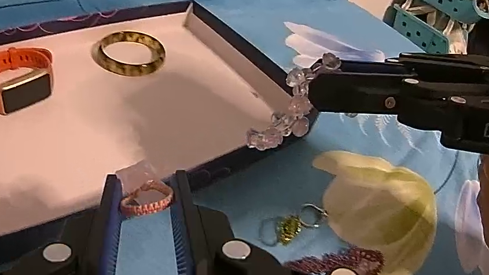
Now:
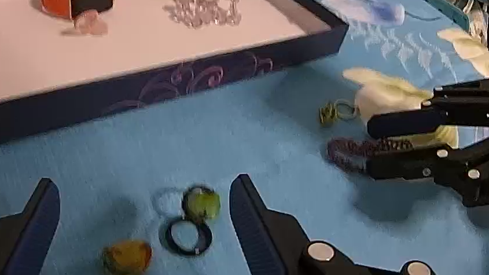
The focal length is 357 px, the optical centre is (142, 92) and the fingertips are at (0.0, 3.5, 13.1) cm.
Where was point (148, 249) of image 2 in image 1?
out of view
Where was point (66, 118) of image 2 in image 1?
out of view
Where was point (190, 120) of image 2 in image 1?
[131, 254]
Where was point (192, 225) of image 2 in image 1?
out of view
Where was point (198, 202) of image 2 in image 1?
out of view
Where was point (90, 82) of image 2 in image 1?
[16, 231]
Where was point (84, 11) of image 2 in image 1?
[18, 104]
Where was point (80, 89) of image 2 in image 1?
[7, 236]
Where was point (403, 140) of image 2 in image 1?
[373, 252]
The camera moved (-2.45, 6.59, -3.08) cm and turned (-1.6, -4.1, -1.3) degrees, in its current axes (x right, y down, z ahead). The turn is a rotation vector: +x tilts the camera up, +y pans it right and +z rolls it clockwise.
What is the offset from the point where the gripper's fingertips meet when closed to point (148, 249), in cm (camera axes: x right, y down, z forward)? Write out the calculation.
Same point in image 1: out of view, so can't triangulate
Estimated depth ≈ 14.1 cm
Right of the camera ≈ 0.2 cm
Down from the camera ≈ 6.7 cm
Offset = (right, down, depth) - fingertips = (0.2, 6.7, 14.1) - (0.0, 3.5, 13.1) = (0.2, 3.2, 1.0) cm
Between the fingers? no
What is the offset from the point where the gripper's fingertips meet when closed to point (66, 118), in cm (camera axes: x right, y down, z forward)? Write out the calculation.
Same point in image 1: out of view, so can't triangulate
Estimated depth ≈ 19.6 cm
Right of the camera = (x - centre x) * depth / focal length = (66 - 142) * 19.6 / 357 = -4.2 cm
Down from the camera = (y - centre y) * depth / focal length = (118 - 92) * 19.6 / 357 = 1.4 cm
Offset = (right, down, depth) - fingertips = (-4.2, 1.4, 19.6) - (0.0, 3.5, 13.1) = (-4.2, -2.1, 6.5) cm
Between the fingers? no
